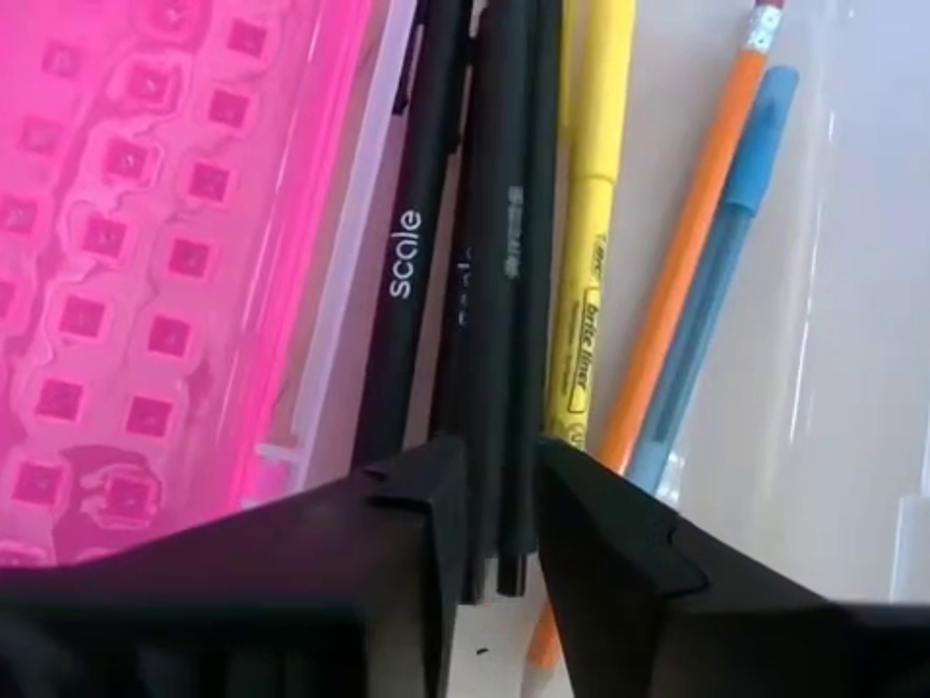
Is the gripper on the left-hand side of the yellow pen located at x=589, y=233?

yes

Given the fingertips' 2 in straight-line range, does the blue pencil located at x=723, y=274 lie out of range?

yes

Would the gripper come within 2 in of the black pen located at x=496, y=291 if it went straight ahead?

yes

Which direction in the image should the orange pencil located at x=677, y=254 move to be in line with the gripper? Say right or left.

left

